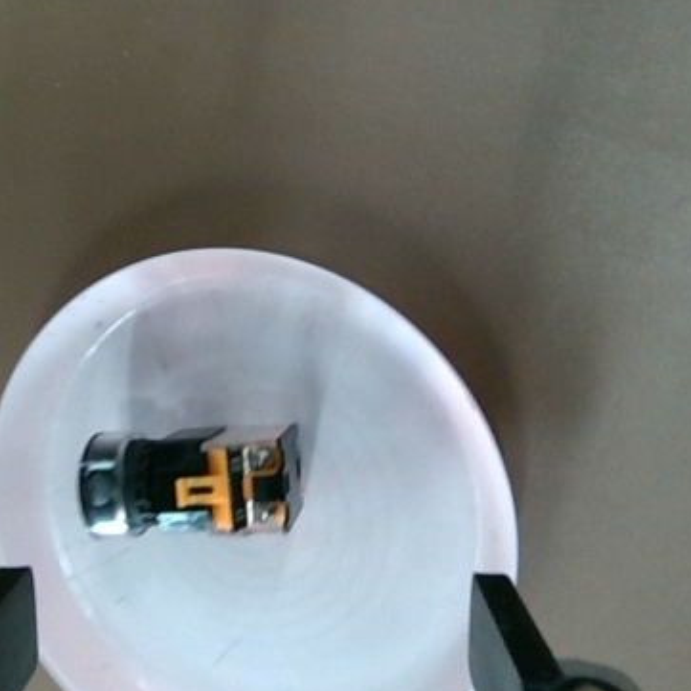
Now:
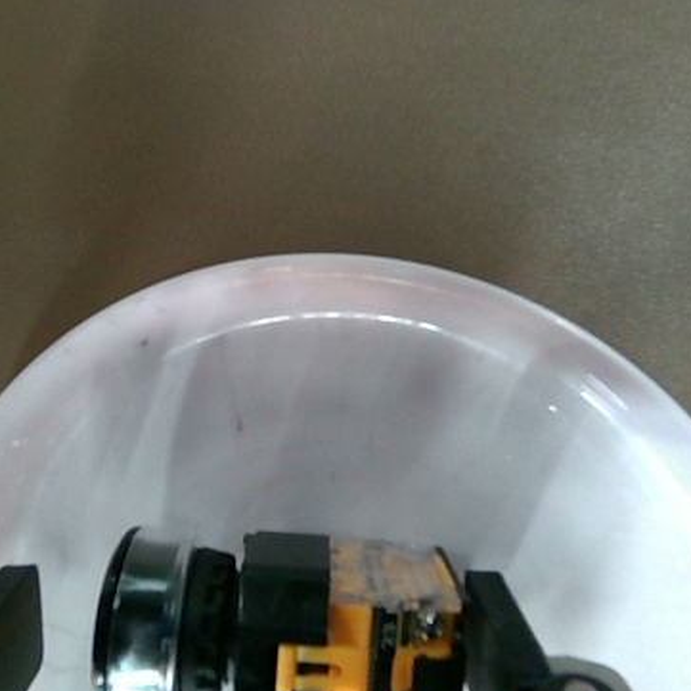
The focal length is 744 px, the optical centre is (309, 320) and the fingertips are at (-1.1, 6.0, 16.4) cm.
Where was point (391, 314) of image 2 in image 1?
[242, 283]
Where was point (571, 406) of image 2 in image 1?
[355, 329]
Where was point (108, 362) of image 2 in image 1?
[76, 338]
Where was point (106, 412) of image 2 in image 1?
[82, 370]
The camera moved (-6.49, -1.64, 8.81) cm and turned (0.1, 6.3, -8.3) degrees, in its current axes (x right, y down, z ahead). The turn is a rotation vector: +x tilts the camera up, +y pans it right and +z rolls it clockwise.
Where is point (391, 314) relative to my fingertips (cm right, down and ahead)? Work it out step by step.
Match in image 1: (242, 283)
Lens distortion: small
Without the rotation = (242, 283) rotated by (-0.1, -6.3, 8.3) degrees = (165, 268)
Shift in x = 165 - 391 = -226 px
Pixels from centre = 165 - 309 = -144 px
Depth = (focal length · move right - pixels from centre · move ahead) / shift = (744 · (-6.49) - (-144) · 8.81) / (-226) = (-4828.56 - (-1268.64)) / (-226) = -3559.92 / (-226) = 15.8 cm
Right of the camera = (x - centre x) · depth / focal length = (391 - 309) · 15.8 / 744 = 1.7 cm
Down from the camera = (y - centre y) · depth / focal length = (314 - 320) · 15.8 / 744 = -0.1 cm
From the fingertips = (right, down, depth) - fingertips = (1.7, -0.1, 15.8) - (-1.1, 6.0, 16.4) = (2.8, -6.1, -0.6) cm
Would closing now pinch that exact spot? no
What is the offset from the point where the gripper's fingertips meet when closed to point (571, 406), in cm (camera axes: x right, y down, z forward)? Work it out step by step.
Match in image 1: (355, 329)
Lens distortion: small
Without the rotation = (355, 329) rotated by (-0.1, -6.3, 8.3) degrees = (272, 331)
Shift in x = 272 - 571 = -299 px
Pixels from centre = 272 - 309 = -37 px
Depth = (focal length · move right - pixels from centre · move ahead) / shift = (744 · (-6.49) - (-37) · 8.81) / (-299) = (-4828.56 - (-325.97)) / (-299) = -4502.59 / (-299) = 15.1 cm
Right of the camera = (x - centre x) · depth / focal length = (571 - 309) · 15.1 / 744 = 5.3 cm
Down from the camera = (y - centre y) · depth / focal length = (406 - 320) · 15.1 / 744 = 1.7 cm
From the fingertips = (right, down, depth) - fingertips = (5.3, 1.7, 15.1) - (-1.1, 6.0, 16.4) = (6.4, -4.3, -1.3) cm
Would closing now pinch that exact spot? no
